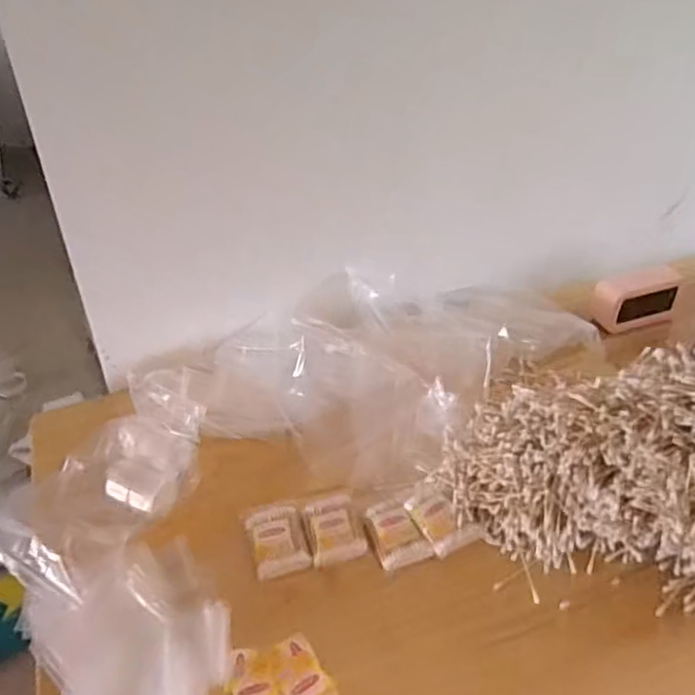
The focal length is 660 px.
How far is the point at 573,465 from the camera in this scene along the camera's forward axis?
0.674 meters

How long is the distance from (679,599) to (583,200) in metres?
0.909

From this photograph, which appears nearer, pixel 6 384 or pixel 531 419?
pixel 531 419

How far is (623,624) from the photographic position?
64.3cm

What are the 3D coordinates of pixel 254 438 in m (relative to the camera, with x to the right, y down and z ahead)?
(-0.116, 0.113, 0.819)

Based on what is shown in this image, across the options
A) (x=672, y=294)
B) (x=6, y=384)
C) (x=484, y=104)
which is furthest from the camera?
(x=6, y=384)

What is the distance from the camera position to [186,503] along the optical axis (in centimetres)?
75.1

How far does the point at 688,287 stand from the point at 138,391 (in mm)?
843

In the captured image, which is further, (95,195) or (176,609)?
(95,195)

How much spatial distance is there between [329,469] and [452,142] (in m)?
0.706

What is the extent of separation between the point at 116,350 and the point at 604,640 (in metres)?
0.671

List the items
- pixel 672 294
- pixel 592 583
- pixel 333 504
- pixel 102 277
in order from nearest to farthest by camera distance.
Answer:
pixel 592 583
pixel 333 504
pixel 102 277
pixel 672 294

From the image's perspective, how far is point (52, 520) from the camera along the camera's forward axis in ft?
2.308

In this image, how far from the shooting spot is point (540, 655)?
0.621m

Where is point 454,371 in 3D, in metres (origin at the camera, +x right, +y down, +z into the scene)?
(0.143, 0.033, 0.882)

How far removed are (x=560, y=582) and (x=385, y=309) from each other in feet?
1.453

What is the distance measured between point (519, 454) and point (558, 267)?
0.736m

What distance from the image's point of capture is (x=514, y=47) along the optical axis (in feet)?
4.117

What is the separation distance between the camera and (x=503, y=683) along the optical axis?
1.963ft

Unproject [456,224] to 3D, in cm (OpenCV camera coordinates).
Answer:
(20.6, -23.4, 124.7)

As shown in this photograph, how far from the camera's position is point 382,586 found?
666mm

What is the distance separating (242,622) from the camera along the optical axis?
642 millimetres

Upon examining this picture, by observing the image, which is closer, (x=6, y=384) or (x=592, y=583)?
(x=592, y=583)
